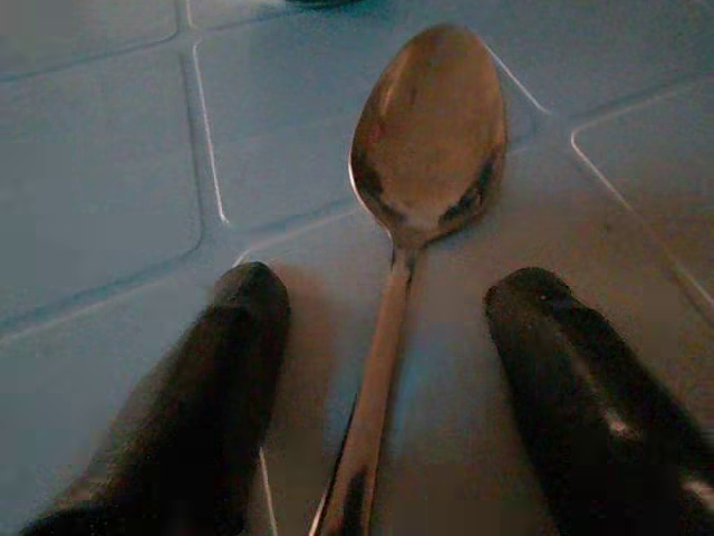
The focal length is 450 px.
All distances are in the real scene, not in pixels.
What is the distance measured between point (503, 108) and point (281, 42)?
0.299 ft

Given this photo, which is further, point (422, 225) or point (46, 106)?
point (46, 106)

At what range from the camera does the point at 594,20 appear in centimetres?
17.3

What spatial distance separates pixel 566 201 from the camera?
12.5 centimetres

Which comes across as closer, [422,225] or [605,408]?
[605,408]

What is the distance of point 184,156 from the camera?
0.14 m

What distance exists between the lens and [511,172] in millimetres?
131

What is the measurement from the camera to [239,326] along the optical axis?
0.239 ft

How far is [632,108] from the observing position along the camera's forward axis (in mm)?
144

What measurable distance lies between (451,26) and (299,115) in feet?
0.19

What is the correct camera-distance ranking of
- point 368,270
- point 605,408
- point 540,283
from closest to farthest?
point 605,408, point 540,283, point 368,270

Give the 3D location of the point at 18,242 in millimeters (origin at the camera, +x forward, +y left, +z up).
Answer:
(118, 89, 5)

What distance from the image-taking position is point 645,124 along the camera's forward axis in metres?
0.14

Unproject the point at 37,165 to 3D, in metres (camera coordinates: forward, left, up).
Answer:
(0.137, 0.098, 0.029)

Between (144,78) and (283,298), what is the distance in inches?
4.49

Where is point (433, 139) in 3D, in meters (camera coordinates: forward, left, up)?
(0.123, -0.021, 0.033)

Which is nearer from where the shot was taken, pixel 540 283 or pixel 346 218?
pixel 540 283

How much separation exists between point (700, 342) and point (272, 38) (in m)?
0.17

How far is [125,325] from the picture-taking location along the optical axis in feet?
0.35

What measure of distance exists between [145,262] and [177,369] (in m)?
0.06

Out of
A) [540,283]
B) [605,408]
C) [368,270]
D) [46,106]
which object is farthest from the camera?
[46,106]

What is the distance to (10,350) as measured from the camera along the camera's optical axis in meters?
0.10
